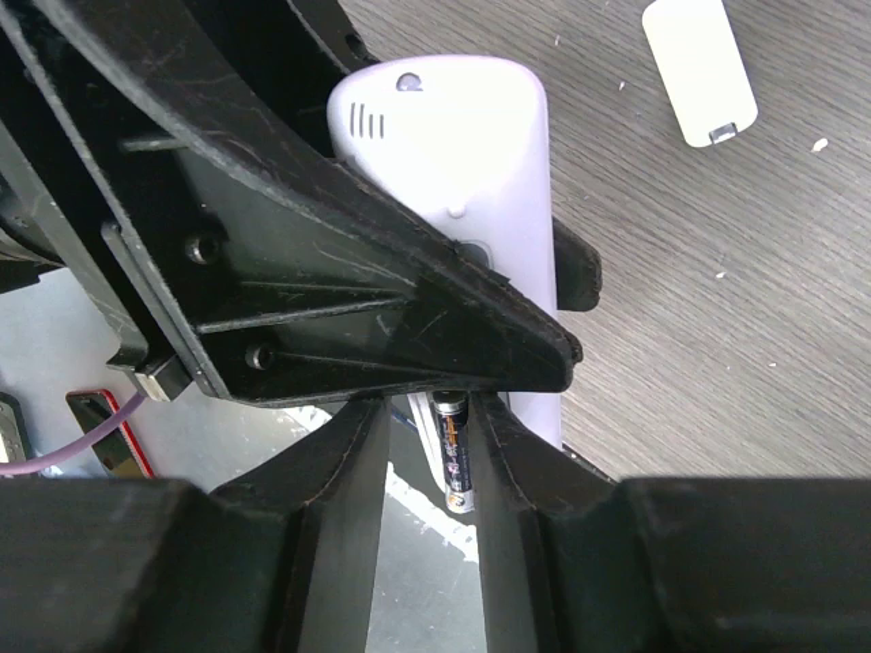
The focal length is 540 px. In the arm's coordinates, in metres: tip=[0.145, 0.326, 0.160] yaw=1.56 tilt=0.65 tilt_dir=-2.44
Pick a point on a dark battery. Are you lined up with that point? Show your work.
Dark battery: pixel (449, 402)
Going straight down, the gripper lands at: (427, 390)
Error right in the image: about 0.010 m
Error up in the image: about 0.002 m
Image right, in the arm's axes = (cos(yaw), sin(yaw)) = (cos(1.56), sin(1.56)) = (0.011, 1.000)
Image up, in the arm's axes = (-sin(yaw), cos(yaw)) = (-1.000, 0.011)
Move = error right * image right + error up * image up = 0.010 * (0.011, 1.000) + 0.002 * (-1.000, 0.011) = (-0.002, 0.010) m
New position = tip + move = (0.145, 0.326) + (-0.002, 0.010) = (0.143, 0.336) m
Length of the move = sqrt((-0.002)^2 + 0.010^2) = 0.010 m
Lined up (within 0.02 m)? 0.010 < 0.02, so yes
